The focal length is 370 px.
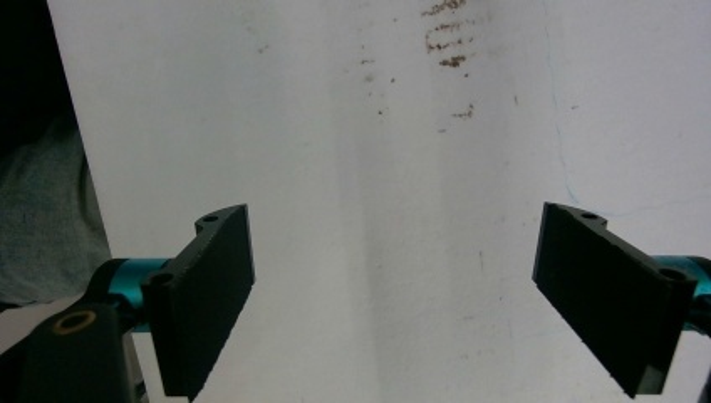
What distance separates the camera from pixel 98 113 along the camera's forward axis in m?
0.230

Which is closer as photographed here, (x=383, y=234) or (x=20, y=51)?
(x=383, y=234)

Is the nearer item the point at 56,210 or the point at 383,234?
the point at 383,234

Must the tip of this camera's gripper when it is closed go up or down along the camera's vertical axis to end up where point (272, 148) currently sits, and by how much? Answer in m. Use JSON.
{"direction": "up", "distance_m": 0.040}

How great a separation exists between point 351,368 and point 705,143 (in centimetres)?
27.9

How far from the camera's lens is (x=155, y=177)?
0.770ft

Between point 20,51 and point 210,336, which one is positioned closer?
point 210,336

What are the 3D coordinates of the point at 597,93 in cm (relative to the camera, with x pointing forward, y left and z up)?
(23.5, -15.8, 7.0)

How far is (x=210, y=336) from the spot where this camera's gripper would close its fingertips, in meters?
0.057

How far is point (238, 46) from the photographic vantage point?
0.228m

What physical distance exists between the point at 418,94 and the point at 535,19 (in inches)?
3.47

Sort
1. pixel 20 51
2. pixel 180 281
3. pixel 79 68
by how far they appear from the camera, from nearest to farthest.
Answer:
1. pixel 180 281
2. pixel 79 68
3. pixel 20 51

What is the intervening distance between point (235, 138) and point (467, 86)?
15.2 centimetres

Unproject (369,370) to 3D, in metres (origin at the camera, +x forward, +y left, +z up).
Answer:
(0.249, -0.010, -0.116)

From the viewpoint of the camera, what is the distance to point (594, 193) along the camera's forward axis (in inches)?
9.49

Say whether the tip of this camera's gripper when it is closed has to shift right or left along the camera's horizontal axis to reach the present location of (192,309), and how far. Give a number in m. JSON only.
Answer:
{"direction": "left", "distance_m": 0.041}

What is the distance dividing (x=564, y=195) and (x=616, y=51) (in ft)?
0.320

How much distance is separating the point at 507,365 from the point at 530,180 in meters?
0.128

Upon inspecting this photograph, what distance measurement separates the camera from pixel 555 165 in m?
0.239

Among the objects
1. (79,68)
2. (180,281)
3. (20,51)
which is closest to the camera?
(180,281)

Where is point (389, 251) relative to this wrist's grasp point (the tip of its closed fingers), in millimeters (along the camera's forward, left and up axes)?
(130, -14, -26)

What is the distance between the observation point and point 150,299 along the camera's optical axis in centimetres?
6.5

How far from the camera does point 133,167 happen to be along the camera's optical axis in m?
0.234

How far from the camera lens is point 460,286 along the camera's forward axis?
0.245 m

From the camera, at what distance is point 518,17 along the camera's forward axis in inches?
9.02

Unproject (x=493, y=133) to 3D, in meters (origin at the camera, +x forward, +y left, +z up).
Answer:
(0.236, -0.090, 0.044)

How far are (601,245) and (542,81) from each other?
0.613 feet
